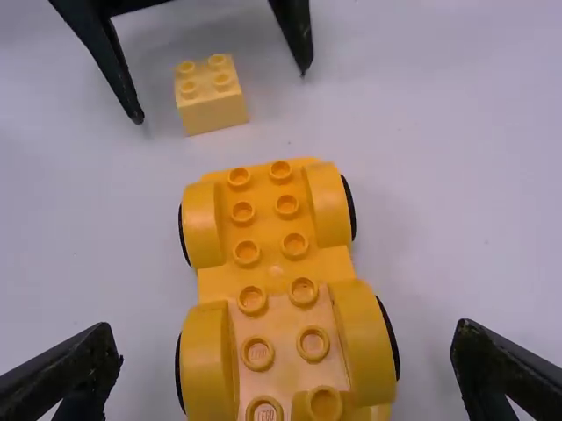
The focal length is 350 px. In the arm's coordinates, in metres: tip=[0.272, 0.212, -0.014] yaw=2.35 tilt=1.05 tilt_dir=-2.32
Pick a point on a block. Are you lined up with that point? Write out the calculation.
Block: pixel (209, 98)
Spot straight below the gripper: (285, 345)
Offset right in the picture ≈ -0.037 m
Offset up in the picture ≈ 0.114 m
Picture right, in the arm's axes = (cos(yaw), sin(yaw)) = (cos(2.35), sin(2.35)) = (-0.703, 0.711)
Picture up, in the arm's axes = (-sin(yaw), cos(yaw)) = (-0.711, -0.703)
Move = offset right × picture right + offset up × picture up = -0.037 × (-0.703, 0.711) + 0.114 × (-0.711, -0.703) = (-0.055, -0.106) m
New position = tip + move = (0.272, 0.212) + (-0.055, -0.106) = (0.217, 0.106) m
Length of the move = √((-0.055)² + (-0.106)²) = 0.119 m
Lined up (within 0.02 m)? 0.119 ≥ 0.02, so no
